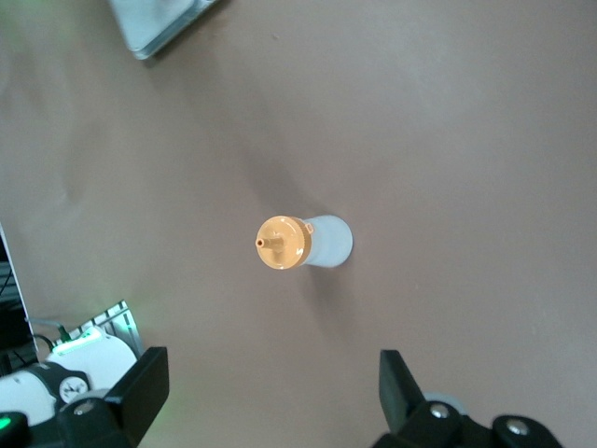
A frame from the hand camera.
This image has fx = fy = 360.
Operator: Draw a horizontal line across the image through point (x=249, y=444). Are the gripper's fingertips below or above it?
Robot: above
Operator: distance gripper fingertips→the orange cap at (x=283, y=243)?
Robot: 7.6 in
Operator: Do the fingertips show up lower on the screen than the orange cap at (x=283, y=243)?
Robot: yes
